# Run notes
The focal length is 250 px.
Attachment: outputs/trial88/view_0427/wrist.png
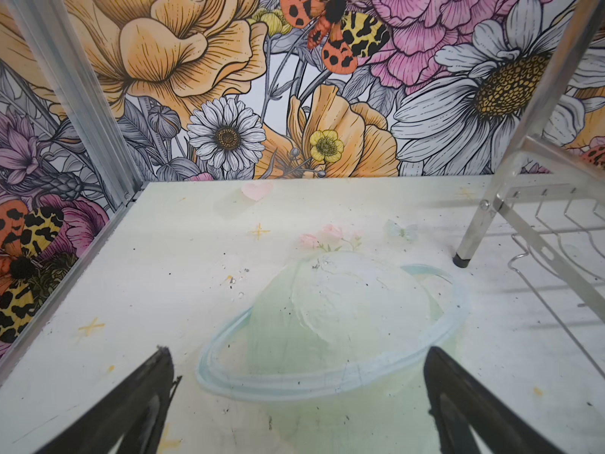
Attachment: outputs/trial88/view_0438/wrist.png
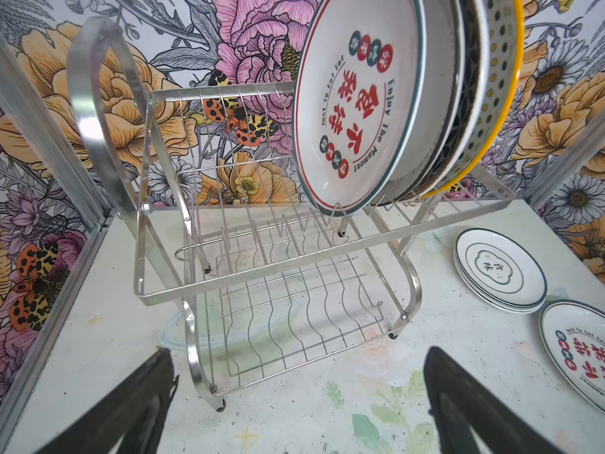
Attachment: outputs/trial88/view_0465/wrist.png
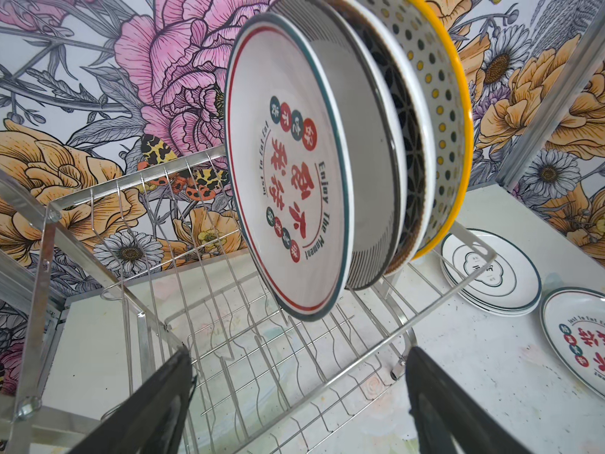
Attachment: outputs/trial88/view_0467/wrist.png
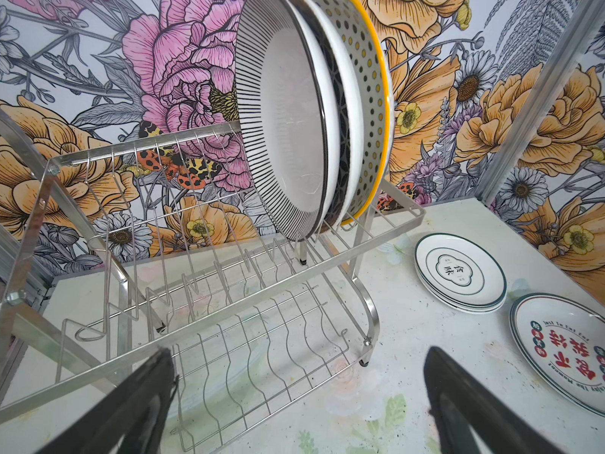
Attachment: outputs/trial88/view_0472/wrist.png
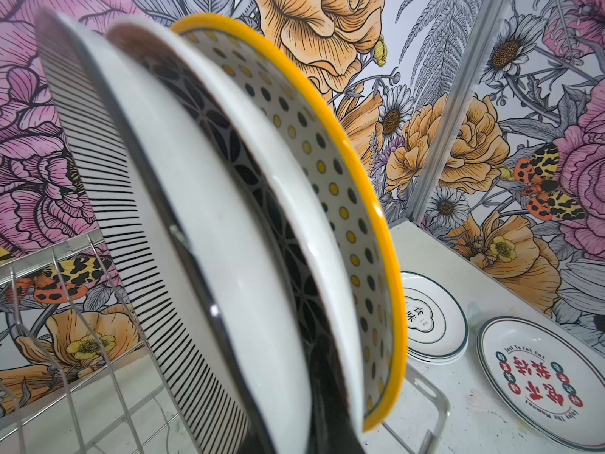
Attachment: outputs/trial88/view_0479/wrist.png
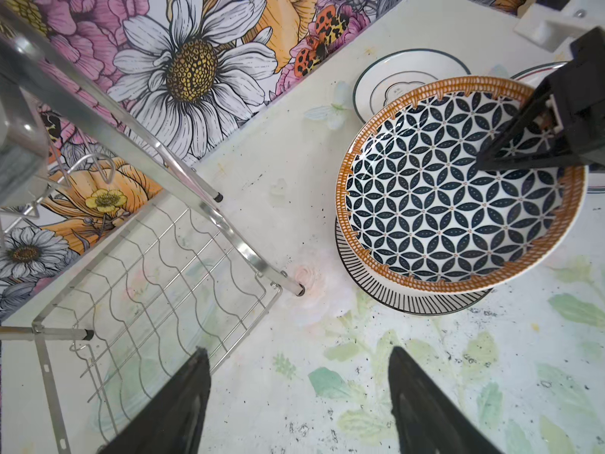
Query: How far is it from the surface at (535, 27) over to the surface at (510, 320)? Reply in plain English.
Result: 10.8 inches or so.
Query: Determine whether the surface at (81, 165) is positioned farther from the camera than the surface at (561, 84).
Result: yes
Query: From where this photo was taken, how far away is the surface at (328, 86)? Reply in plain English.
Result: It's roughly 20.1 inches from the lens.
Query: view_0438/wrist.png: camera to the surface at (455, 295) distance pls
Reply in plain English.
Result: Somewhere near 21.2 inches.
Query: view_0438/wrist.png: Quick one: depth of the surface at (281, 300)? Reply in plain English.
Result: The depth is 19.7 inches.
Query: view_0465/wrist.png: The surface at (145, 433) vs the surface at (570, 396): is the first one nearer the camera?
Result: yes
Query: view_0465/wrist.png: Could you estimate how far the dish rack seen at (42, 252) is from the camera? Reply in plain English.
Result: Around 8.0 inches.
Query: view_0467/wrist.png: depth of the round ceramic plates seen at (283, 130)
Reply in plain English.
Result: Roughly 11.5 inches from the viewpoint.
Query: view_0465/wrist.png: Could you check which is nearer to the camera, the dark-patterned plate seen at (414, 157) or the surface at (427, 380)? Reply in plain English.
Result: The surface at (427, 380) is nearer the lens.
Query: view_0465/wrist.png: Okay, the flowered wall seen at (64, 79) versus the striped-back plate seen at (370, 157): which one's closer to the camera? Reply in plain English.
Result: The striped-back plate is nearer the lens.
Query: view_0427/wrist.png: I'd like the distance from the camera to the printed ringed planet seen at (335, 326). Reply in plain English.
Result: The depth is 9.9 inches.
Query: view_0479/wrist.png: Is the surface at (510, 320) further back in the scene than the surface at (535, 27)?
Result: yes
